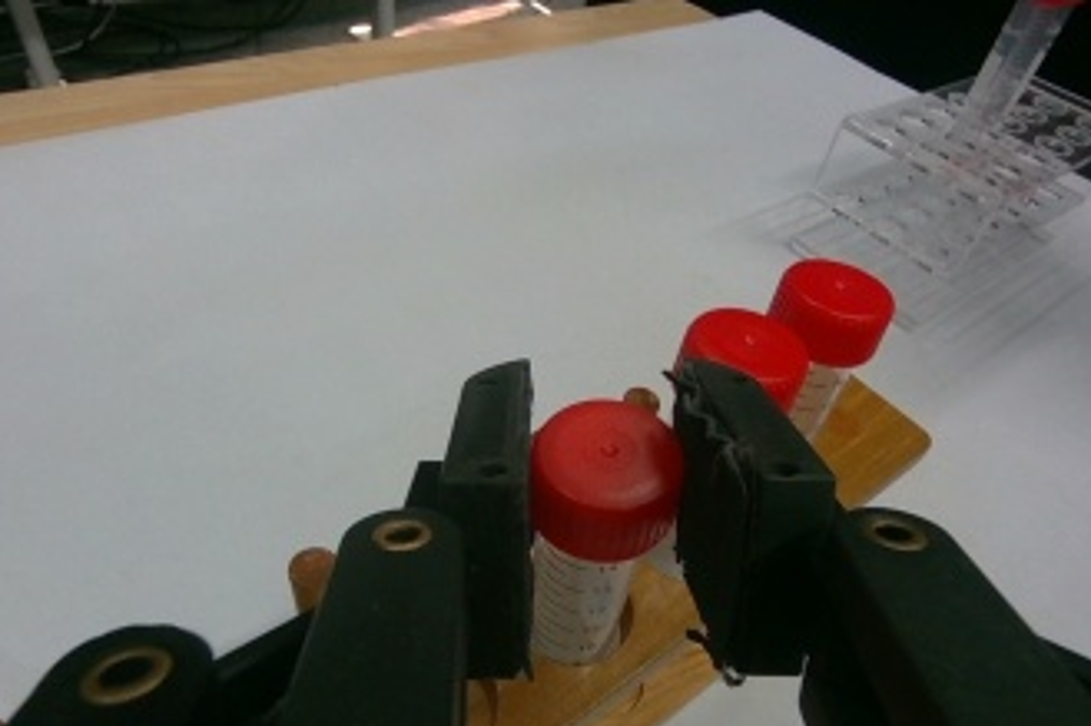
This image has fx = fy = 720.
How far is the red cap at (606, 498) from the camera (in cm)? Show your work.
Physical span ≈ 2.1 cm
Opposite edges: (606, 402), (606, 561)
Apparent span = 561 − 402 = 159 px
Depth = focal length × physical span / apparent span = 720 × 2.1 / 159 = 9.5 cm
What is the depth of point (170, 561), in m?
0.216
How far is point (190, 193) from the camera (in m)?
0.341
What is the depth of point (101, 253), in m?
0.304
